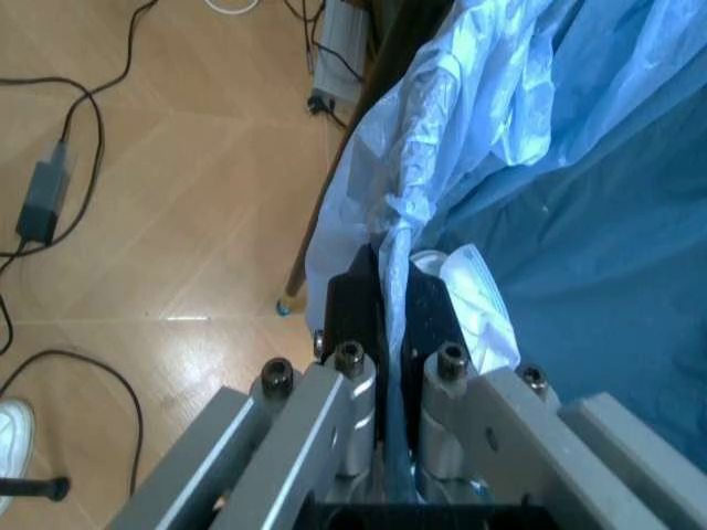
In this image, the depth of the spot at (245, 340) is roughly 80.4cm.
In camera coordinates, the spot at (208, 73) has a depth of 91.5cm.
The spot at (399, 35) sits 32.3cm from the camera.
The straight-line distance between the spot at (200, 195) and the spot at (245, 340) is 28.2cm.
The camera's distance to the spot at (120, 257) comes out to 76.5cm.
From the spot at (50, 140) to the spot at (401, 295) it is 97.8cm.
